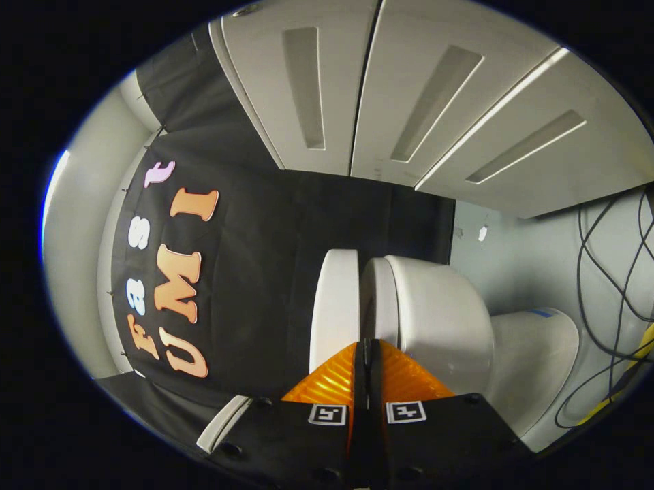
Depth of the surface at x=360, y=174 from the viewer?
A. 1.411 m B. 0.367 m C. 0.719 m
B
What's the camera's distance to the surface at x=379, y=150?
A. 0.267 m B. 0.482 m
A
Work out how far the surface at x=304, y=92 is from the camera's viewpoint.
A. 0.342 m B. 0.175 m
B
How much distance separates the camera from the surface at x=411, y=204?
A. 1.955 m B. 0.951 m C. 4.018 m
B
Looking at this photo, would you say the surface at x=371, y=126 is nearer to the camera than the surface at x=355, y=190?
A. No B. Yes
B
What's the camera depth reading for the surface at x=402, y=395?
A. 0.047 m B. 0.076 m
B
